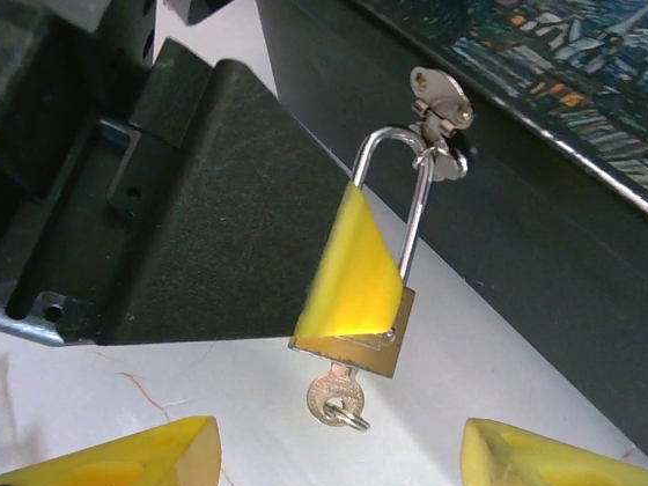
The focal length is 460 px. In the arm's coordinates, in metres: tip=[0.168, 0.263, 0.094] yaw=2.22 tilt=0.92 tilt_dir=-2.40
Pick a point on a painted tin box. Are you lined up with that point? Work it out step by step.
Painted tin box: pixel (568, 48)
Where the gripper would land, going straight down: (366, 465)
Gap right in the picture ≈ 0.054 m
Gap up in the picture ≈ 0.082 m
Picture right, in the arm's axes = (cos(yaw), sin(yaw)) = (cos(2.22), sin(2.22)) = (-0.605, 0.797)
Picture up, in the arm's axes = (-sin(yaw), cos(yaw)) = (-0.797, -0.605)
Move = gap right × picture right + gap up × picture up = 0.054 × (-0.605, 0.797) + 0.082 × (-0.797, -0.605) = (-0.098, -0.007) m
Target = tip + move = (0.168, 0.263) + (-0.098, -0.007) = (0.070, 0.256) m
Length of the move = √((-0.098)² + (-0.007)²) = 0.098 m
Lined up (within 0.02 m)? 0.098 ≥ 0.02, so no
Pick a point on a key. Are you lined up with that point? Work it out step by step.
Key: pixel (337, 397)
Where the gripper would land, going straight down: (366, 465)
Gap right in the picture ≈ -0.003 m
Gap up in the picture ≈ 0.012 m
Picture right, in the arm's axes = (cos(yaw), sin(yaw)) = (cos(2.22), sin(2.22)) = (-0.605, 0.797)
Picture up, in the arm's axes = (-sin(yaw), cos(yaw)) = (-0.797, -0.605)
Move = gap right × picture right + gap up × picture up = -0.003 × (-0.605, 0.797) + 0.012 × (-0.797, -0.605) = (-0.008, -0.010) m
Target = tip + move = (0.168, 0.263) + (-0.008, -0.010) = (0.160, 0.253) m
Length of the move = √((-0.008)² + (-0.010)²) = 0.013 m
Lined up (within 0.02 m)? 0.013 < 0.02, so yes
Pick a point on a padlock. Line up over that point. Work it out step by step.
Padlock: pixel (385, 338)
Where the gripper would land, going straight down: (366, 465)
Gap right in the picture ≈ 0.010 m
Gap up in the picture ≈ 0.029 m
Picture right, in the arm's axes = (cos(yaw), sin(yaw)) = (cos(2.22), sin(2.22)) = (-0.605, 0.797)
Picture up, in the arm's axes = (-sin(yaw), cos(yaw)) = (-0.797, -0.605)
Move = gap right × picture right + gap up × picture up = 0.010 × (-0.605, 0.797) + 0.029 × (-0.797, -0.605) = (-0.029, -0.010) m
Target = tip + move = (0.168, 0.263) + (-0.029, -0.010) = (0.139, 0.253) m
Length of the move = √((-0.029)² + (-0.010)²) = 0.031 m
Already lined up (within 0.02 m)? 0.031 ≥ 0.02, so no
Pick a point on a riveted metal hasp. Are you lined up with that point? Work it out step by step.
Riveted metal hasp: pixel (440, 97)
Where the gripper would land, going straight down: (366, 465)
Gap right in the picture ≈ 0.025 m
Gap up in the picture ≈ 0.075 m
Picture right, in the arm's axes = (cos(yaw), sin(yaw)) = (cos(2.22), sin(2.22)) = (-0.605, 0.797)
Picture up, in the arm's axes = (-sin(yaw), cos(yaw)) = (-0.797, -0.605)
Move = gap right × picture right + gap up × picture up = 0.025 × (-0.605, 0.797) + 0.075 × (-0.797, -0.605) = (-0.075, -0.025) m
Target = tip + move = (0.168, 0.263) + (-0.075, -0.025) = (0.093, 0.238) m
Length of the move = √((-0.075)² + (-0.025)²) = 0.079 m
Lined up (within 0.02 m)? 0.079 ≥ 0.02, so no
